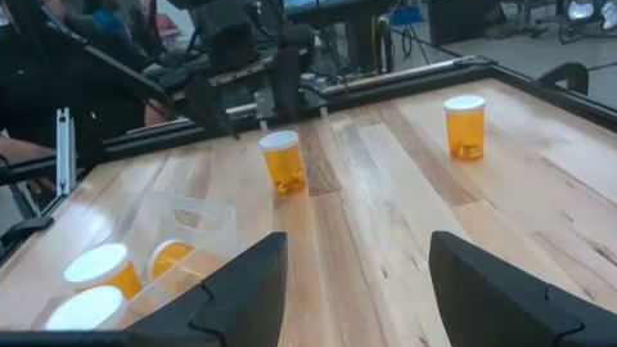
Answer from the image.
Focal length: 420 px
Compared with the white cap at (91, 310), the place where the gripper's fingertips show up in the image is higher.
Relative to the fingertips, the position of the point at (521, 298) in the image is lower.
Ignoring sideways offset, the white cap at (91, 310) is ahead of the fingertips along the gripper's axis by 0.11 m.
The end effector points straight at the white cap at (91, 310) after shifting 0.15 m to the left and 0.11 m down.
